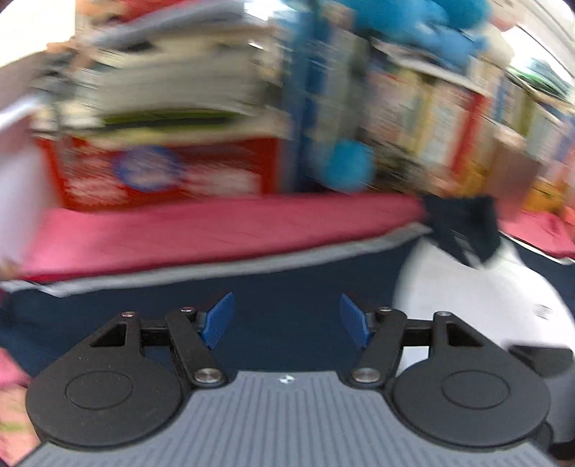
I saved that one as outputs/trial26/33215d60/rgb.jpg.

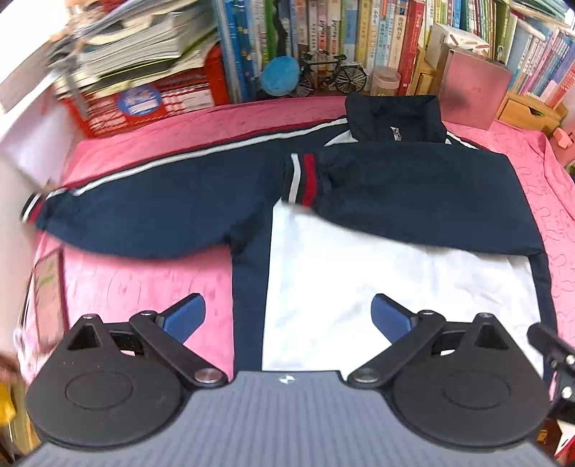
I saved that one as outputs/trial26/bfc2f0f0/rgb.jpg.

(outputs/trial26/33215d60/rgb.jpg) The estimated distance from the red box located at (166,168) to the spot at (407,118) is 16.3 in.
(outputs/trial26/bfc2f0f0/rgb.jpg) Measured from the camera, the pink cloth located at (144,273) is 12.5 in away.
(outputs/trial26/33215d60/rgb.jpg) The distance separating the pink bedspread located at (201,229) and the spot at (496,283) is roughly 15.2 in.
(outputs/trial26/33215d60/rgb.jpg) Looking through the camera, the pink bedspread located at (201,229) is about 12.3 in away.
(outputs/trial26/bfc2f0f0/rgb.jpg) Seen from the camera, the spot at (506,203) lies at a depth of 12.6 in.
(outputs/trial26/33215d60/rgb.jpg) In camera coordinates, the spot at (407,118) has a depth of 16.5 in.
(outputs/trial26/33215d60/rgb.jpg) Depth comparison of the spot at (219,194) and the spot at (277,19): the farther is the spot at (219,194).
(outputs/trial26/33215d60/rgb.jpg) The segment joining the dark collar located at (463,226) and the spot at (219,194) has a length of 14.7 in.
